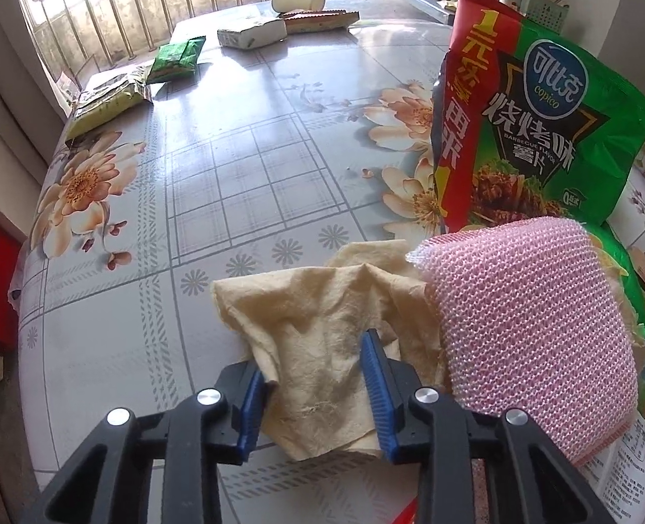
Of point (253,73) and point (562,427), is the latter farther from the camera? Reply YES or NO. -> NO.
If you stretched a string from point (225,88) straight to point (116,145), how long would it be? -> 0.106 m.
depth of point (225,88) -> 0.227 m.
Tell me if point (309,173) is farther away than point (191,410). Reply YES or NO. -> YES.
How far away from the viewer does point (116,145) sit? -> 0.199 m.
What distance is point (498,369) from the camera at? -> 0.084 m.
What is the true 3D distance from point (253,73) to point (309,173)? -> 0.148 m.
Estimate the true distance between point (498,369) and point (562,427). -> 0.034 m.
